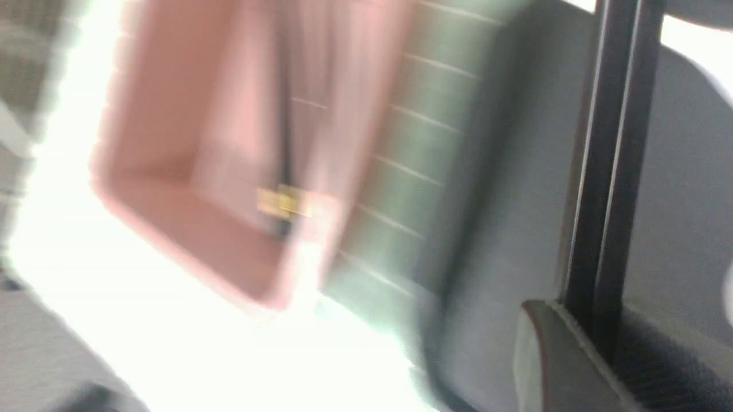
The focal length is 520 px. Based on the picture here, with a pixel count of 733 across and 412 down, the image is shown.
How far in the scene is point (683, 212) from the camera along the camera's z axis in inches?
11.93

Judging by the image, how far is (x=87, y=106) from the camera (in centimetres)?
63.8

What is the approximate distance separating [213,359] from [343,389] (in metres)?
0.144

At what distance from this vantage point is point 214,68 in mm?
478

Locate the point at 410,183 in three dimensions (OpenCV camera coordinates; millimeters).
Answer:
(26, -24, 398)

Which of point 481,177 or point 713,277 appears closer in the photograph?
point 713,277

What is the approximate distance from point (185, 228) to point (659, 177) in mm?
350

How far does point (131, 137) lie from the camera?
0.445 m

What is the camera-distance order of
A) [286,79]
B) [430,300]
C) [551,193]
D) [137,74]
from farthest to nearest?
[286,79]
[137,74]
[430,300]
[551,193]

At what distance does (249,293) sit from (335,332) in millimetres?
81

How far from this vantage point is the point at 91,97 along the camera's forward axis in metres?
0.635

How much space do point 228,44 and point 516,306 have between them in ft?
1.126

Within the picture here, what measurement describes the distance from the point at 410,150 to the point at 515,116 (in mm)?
84

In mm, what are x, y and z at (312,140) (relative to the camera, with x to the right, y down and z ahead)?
(-57, -67, 461)

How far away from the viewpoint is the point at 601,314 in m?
0.100

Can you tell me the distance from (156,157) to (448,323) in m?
0.296

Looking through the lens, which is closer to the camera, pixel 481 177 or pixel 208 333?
pixel 481 177

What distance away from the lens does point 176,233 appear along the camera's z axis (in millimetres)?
417

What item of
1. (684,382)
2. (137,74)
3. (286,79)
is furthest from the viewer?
(286,79)

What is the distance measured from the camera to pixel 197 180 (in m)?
0.501

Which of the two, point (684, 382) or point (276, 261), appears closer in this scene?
point (684, 382)

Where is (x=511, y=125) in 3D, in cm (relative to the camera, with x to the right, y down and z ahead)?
(9.1, -6.2, 35.5)

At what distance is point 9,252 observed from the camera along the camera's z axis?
2.255ft
